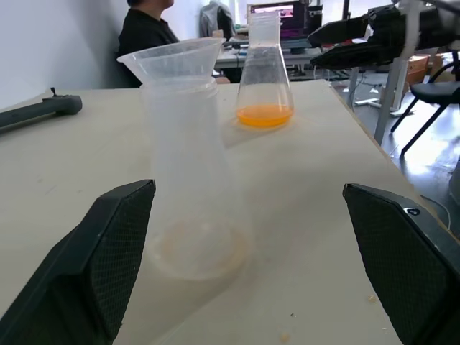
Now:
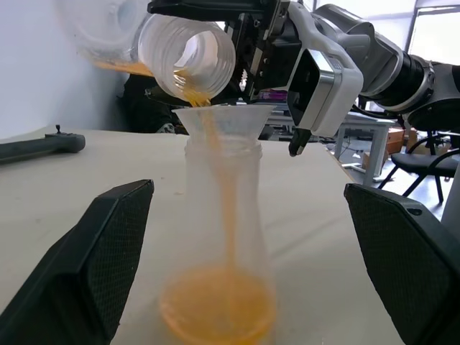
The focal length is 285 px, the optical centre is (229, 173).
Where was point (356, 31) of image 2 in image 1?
out of view
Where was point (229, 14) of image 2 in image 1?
out of view
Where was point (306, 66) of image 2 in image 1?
out of view
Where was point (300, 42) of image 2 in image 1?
out of view
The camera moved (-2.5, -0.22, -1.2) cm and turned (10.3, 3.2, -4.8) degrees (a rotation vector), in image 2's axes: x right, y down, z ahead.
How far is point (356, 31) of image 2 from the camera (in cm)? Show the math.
Same point in image 1: out of view, so can't triangulate
Estimated depth ≈ 25.0 cm
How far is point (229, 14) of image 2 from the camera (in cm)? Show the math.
Same point in image 1: out of view, so can't triangulate
Estimated depth ≈ 16.8 cm
